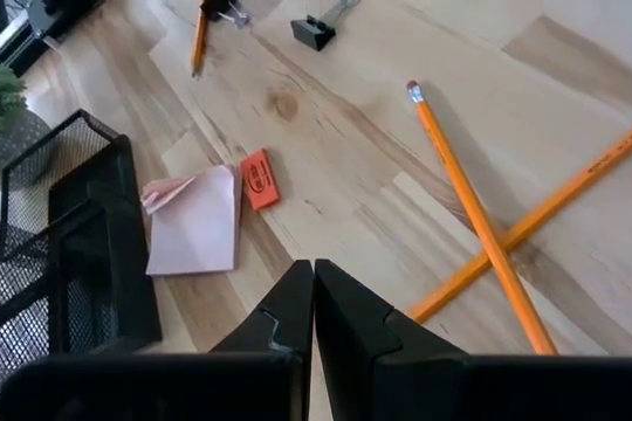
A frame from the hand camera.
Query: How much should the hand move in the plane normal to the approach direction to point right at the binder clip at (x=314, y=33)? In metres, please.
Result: Right 0.012 m, up 0.087 m.
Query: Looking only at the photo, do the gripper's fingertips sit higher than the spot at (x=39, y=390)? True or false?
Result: True.
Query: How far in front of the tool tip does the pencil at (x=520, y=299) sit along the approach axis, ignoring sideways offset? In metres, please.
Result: Roughly 0.051 m.
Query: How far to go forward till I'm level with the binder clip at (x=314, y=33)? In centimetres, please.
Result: Roughly 22.6 cm.
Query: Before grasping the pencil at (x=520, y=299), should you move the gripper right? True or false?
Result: True.
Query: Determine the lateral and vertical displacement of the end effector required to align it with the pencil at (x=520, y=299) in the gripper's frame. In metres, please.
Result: Right 0.097 m, down 0.040 m.
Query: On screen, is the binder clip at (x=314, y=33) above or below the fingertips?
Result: Above.
